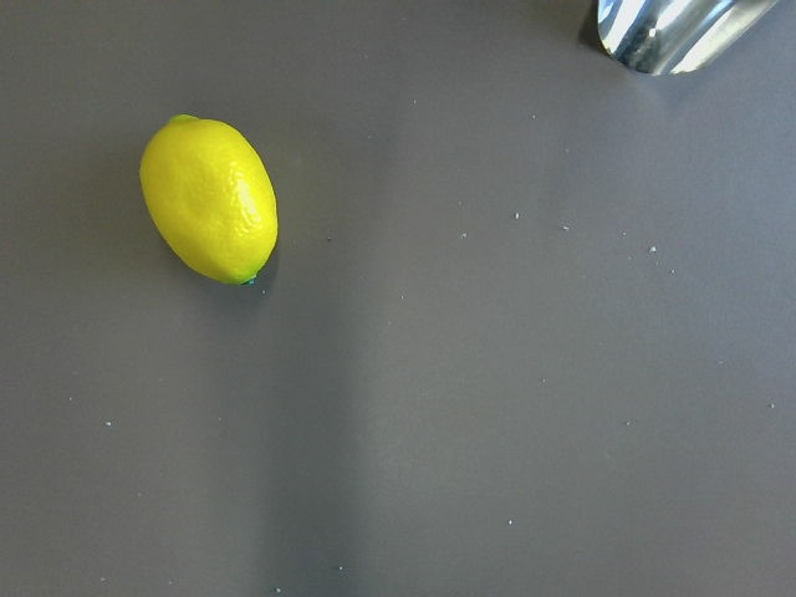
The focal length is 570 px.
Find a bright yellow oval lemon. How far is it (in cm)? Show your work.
Pixel: (209, 198)
Edge pixels: (165, 124), (258, 273)
Apparent span = √((258 − 165)² + (273 − 124)²) = 176 px
Real span ≈ 8.8 cm
Distance from the camera = focal length × real span ÷ apparent span = 570 × 8.8 ÷ 176 = 28.5 cm
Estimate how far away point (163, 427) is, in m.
0.370
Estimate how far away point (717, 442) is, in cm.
35.8
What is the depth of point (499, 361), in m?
0.354
